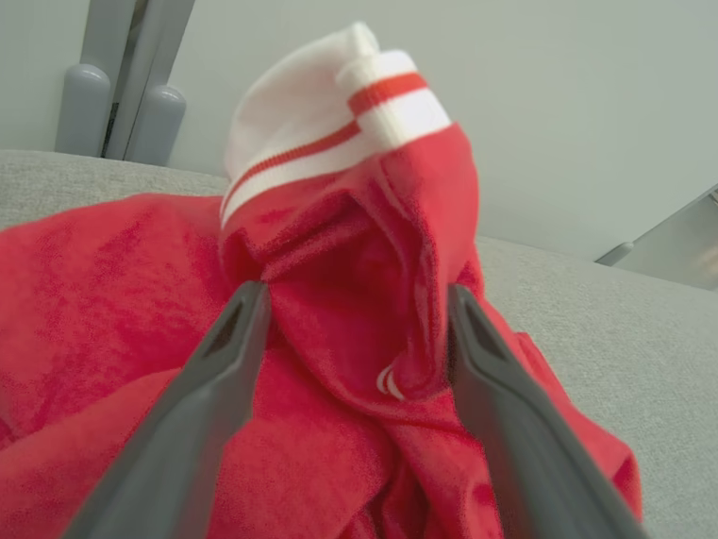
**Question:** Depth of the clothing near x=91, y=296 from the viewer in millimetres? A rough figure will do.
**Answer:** About 110 mm from the camera.

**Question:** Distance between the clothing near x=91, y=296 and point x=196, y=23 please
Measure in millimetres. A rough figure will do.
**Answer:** It comes to 391 mm.

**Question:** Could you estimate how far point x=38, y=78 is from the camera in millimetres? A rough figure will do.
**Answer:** Point x=38, y=78 sits about 410 mm away.

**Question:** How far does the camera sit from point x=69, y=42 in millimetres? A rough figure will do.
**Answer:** I'd estimate 392 mm.

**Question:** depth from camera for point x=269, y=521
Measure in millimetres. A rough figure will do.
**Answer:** I'd say 100 mm.

